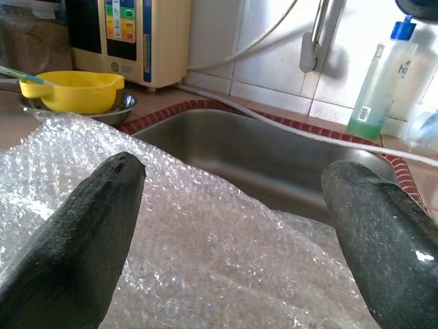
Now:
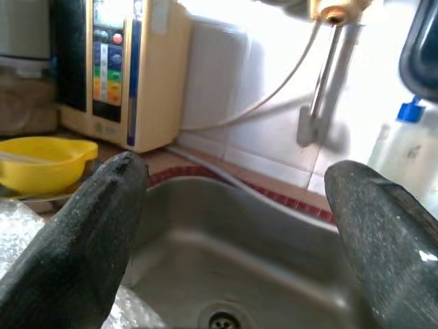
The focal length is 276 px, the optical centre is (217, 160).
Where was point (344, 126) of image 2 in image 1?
[342, 51]
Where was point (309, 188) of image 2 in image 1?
[311, 114]
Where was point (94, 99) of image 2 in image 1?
[108, 39]
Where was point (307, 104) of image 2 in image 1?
[309, 31]
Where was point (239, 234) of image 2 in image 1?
[250, 157]
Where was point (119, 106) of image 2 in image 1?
[134, 43]
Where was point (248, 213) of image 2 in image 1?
[258, 137]
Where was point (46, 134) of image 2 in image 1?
hidden
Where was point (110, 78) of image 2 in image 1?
[123, 15]
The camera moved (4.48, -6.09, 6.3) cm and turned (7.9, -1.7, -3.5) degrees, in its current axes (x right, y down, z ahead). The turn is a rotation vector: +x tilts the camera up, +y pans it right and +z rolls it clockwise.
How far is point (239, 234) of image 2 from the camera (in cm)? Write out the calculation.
Same point in image 1: (250, 157)
Lens distortion: small
With the camera's turn undone = (250, 157) rotated by (-7.9, 1.7, 3.5) degrees = (258, 198)
Shift in y = 198 - 234 = -36 px
Pixels from centre = 198 - 160 = 38 px
Depth = (focal length * move down - pixels from centre * move ahead) / shift = (276 * (-6.09) - 38 * 6.3) / (-36) = (-1680.84 - 239.4) / (-36) = -1920.24 / (-36) = 53.3 cm
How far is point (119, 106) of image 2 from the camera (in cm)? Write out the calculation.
Same point in image 1: (134, 43)
Lens distortion: small
With the camera's turn undone = (134, 43) rotated by (-7.9, 1.7, 3.5) degrees = (152, 82)
Shift in x = 152 - 119 = 33 px
Pixels from centre = 152 - 217 = -65 px
Depth = (focal length * move right - pixels from centre * move ahead) / shift = (276 * 4.48 - (-65) * 6.3) / 33 = (1236.48 - (-409.5)) / 33 = 1645.98 / 33 = 49.9 cm
